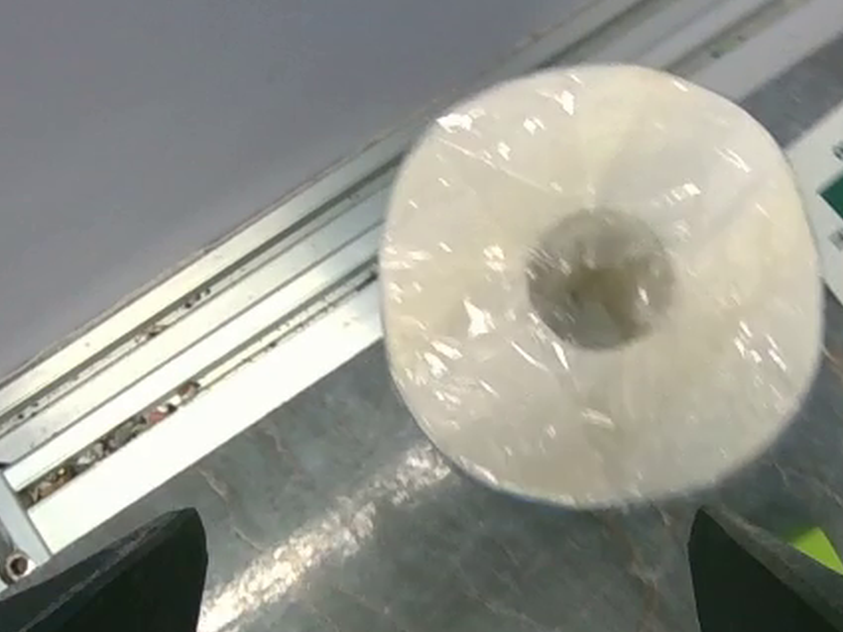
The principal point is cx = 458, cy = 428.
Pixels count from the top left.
[request] so where's the roll relative to the camera? x, y, z please, in centimetres, axes x right, y forward, z up.
[reply] 3.5, 20.4, 3.3
